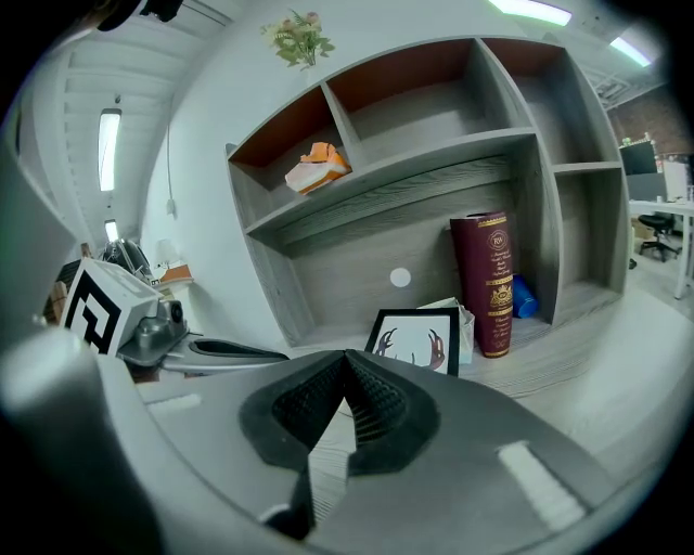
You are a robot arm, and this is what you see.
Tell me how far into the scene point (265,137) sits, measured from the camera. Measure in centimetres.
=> From the viewpoint of this photo, point (265,137) is 30.2 cm away.
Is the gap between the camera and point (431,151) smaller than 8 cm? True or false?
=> False.
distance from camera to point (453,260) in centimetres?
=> The range from the camera to point (453,260) is 33.5 cm.
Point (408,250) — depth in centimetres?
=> Point (408,250) sits 36.8 cm from the camera.
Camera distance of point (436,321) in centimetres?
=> Point (436,321) sits 24.9 cm from the camera.
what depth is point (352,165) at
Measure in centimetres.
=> In camera coordinates, point (352,165) has a depth of 23.3 cm.
